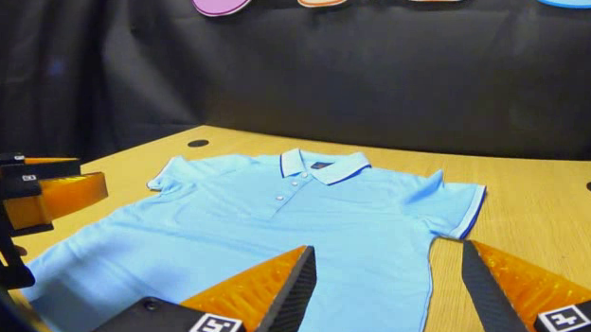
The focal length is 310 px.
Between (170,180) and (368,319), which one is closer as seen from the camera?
(368,319)

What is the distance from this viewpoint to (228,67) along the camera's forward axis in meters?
0.719

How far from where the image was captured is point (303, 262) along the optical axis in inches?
5.55

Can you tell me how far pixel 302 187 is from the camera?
480mm

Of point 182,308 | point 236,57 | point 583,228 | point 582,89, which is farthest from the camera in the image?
point 236,57

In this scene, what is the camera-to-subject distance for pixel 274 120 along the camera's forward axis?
0.745 meters

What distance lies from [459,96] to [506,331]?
54.4cm

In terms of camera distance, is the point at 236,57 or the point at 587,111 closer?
the point at 587,111

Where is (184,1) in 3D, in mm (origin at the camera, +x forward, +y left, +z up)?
(687, 347, 475)

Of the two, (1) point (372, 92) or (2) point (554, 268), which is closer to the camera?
(2) point (554, 268)

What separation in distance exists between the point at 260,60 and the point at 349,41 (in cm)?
22.1

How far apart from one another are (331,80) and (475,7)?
34.5 cm

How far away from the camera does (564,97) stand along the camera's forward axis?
391 millimetres

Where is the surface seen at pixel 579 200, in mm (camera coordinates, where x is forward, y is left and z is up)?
(302, -404, -85)

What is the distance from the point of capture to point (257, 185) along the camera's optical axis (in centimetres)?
49.9

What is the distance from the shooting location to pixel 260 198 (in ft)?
1.508

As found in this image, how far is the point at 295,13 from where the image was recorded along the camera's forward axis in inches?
22.93

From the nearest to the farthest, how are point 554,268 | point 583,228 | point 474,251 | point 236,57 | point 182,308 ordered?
1. point 182,308
2. point 474,251
3. point 554,268
4. point 583,228
5. point 236,57

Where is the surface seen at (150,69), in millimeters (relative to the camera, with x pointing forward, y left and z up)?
(837, 480, 304)

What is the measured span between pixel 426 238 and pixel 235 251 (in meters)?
0.221

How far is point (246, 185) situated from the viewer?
50.4 centimetres

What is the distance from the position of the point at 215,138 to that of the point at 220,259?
1.570 feet

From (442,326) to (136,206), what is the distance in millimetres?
440
